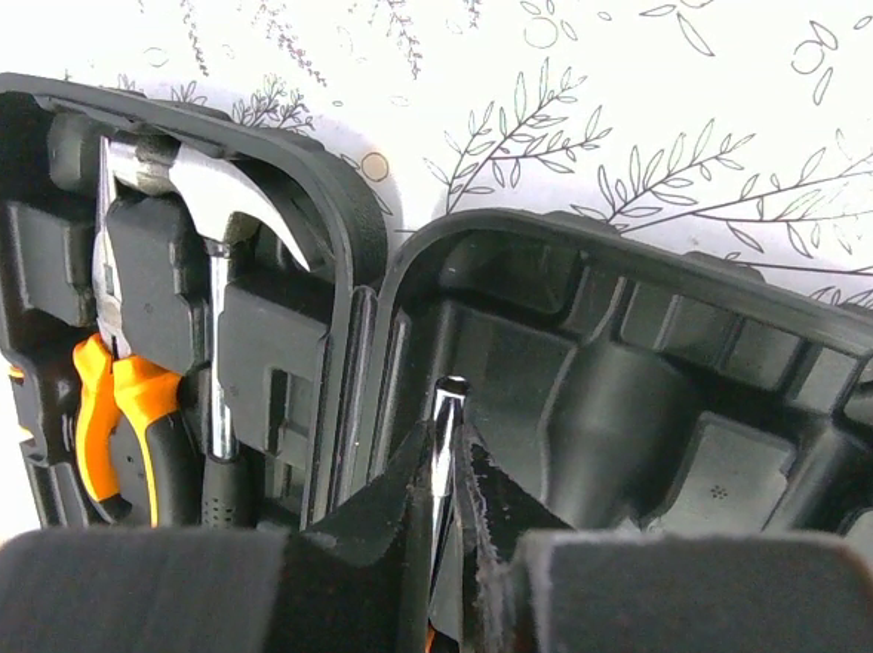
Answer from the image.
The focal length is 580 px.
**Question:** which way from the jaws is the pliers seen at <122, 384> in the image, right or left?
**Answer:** Left

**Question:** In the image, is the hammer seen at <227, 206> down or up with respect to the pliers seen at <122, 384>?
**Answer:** Up

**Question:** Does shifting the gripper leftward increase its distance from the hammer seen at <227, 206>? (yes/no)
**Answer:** No

